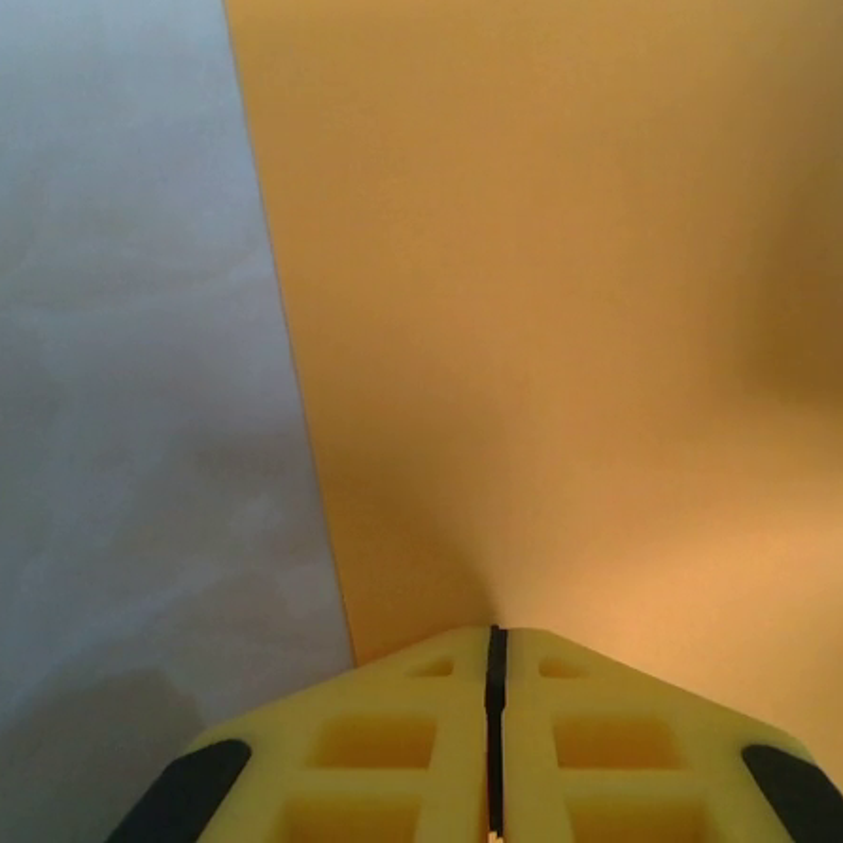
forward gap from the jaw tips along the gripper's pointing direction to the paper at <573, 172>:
2.6 centimetres
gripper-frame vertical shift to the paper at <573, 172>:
up: 5.6 centimetres
